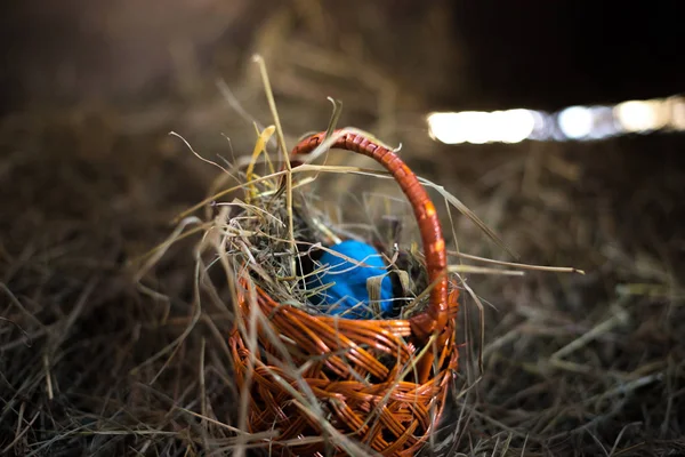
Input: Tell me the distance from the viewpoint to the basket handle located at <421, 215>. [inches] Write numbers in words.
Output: Sixteen inches.
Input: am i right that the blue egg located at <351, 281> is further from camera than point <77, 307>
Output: No.
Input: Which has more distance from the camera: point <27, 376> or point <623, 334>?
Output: Point <623, 334>.
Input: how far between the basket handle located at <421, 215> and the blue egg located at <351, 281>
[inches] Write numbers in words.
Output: Three inches.
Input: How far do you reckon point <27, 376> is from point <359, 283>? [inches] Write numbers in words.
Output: Nine inches.
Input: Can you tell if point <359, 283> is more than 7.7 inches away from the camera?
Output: Yes.
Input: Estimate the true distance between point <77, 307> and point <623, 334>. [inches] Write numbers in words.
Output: Sixteen inches.
